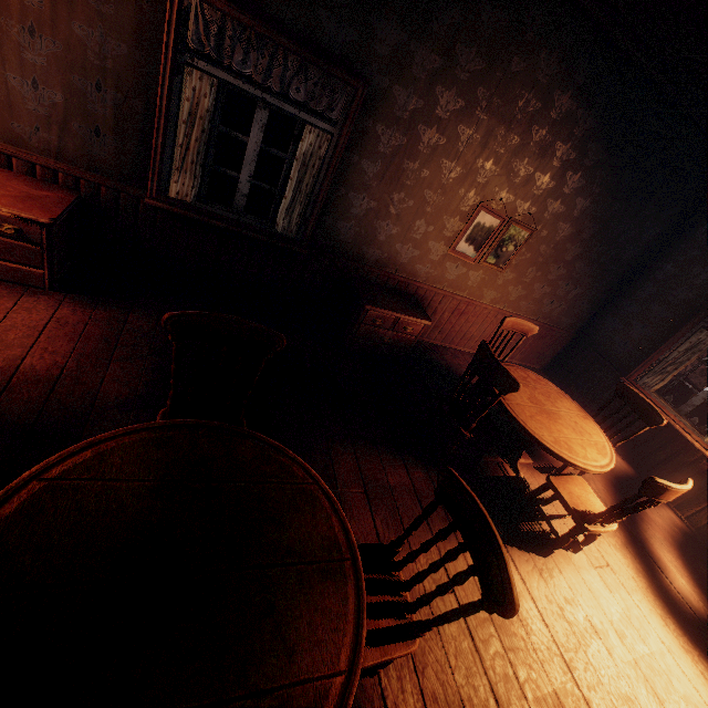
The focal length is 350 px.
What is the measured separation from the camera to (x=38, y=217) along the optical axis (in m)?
2.66

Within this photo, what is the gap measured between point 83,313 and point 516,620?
13.7ft

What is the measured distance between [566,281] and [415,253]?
2.65 m

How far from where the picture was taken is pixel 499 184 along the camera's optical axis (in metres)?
4.11

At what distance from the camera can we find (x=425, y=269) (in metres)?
4.64

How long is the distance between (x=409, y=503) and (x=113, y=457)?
2.25 metres

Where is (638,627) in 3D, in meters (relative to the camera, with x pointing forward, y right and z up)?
(2.98, 2.40, -2.31)

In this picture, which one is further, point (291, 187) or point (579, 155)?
point (579, 155)

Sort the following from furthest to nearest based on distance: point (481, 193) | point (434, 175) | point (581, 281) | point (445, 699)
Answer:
point (581, 281)
point (481, 193)
point (434, 175)
point (445, 699)

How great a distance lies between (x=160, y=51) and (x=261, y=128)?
0.86 meters

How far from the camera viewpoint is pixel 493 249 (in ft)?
15.3

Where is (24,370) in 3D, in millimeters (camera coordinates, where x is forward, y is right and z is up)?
(2434, -2262, -110)

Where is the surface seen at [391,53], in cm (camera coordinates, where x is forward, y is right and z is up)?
(309, 32, 262)

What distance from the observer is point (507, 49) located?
3.27 metres

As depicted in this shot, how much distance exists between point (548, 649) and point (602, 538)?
1.70 m

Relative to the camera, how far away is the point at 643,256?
5426 mm

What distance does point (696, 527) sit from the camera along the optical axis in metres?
4.48

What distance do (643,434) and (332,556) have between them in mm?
5623

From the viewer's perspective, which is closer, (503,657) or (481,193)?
(503,657)

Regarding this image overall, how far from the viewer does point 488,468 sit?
375 centimetres

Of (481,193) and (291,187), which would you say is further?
(481,193)

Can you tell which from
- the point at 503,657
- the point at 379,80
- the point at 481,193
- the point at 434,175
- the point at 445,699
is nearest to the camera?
the point at 445,699

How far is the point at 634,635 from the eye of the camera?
2904mm
